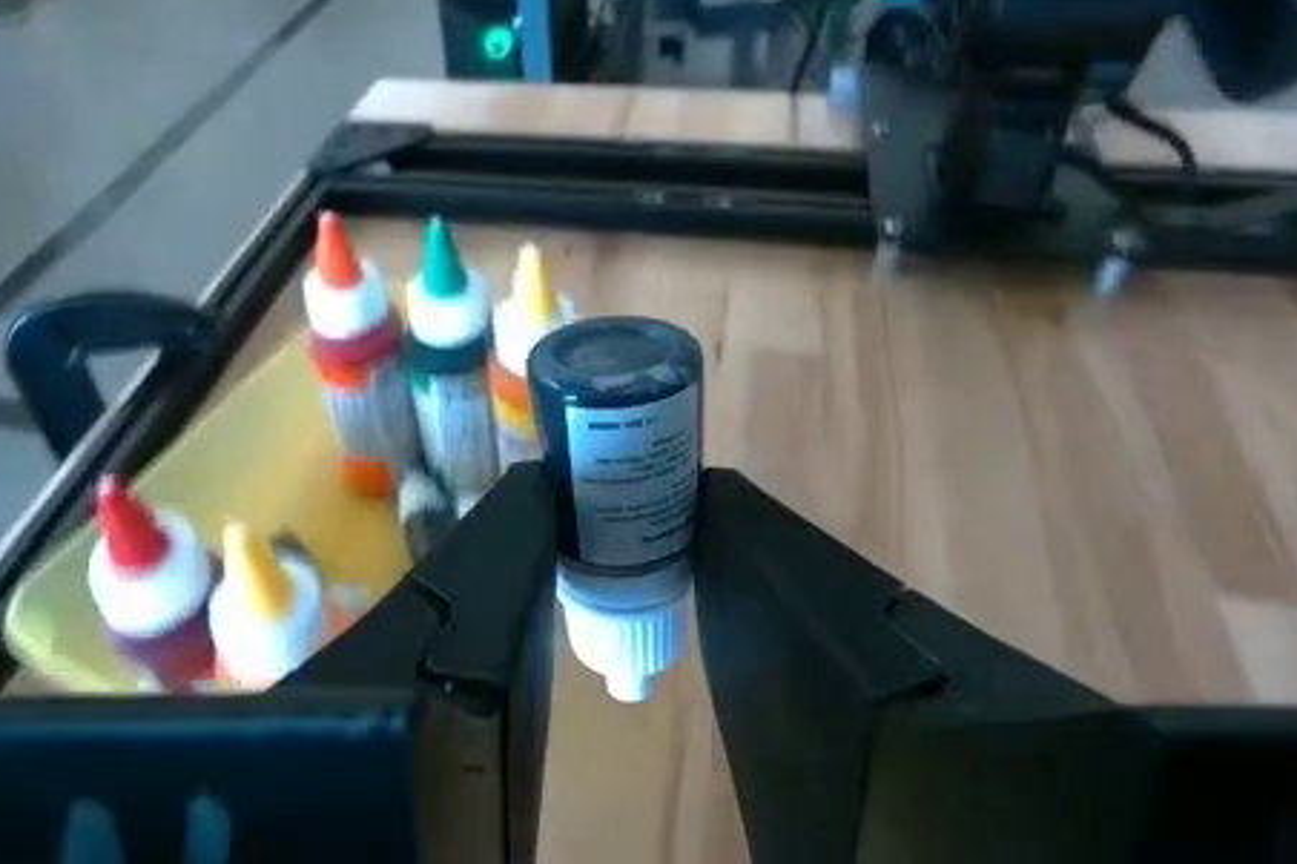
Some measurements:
<question>Longest visible extent of the tiny dark food coloring bottle located at [612, 365]?
A) 3 inches
B) 2 inches
C) 1 inch</question>
<answer>C) 1 inch</answer>
<question>Estimate depth: the tiny dark food coloring bottle located at [612, 365]. No need to be exact.</question>
<answer>4 inches</answer>
<question>The white cap located at [624, 609] — depth? No need to be exact.</question>
<answer>4 inches</answer>
<question>What's the distance to the yellow tray located at [248, 472] from the camera position?
A) 26 inches
B) 13 inches</question>
<answer>B) 13 inches</answer>
